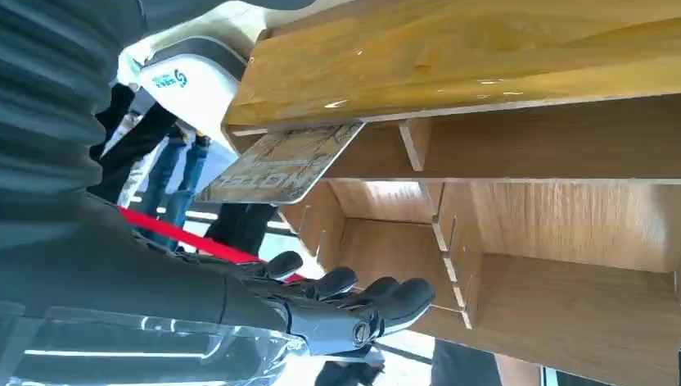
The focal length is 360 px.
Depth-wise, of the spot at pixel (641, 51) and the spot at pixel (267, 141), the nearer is the spot at pixel (641, 51).
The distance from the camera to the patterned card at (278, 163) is 13.4 cm.
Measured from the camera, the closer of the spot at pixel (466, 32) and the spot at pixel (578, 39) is the spot at pixel (578, 39).
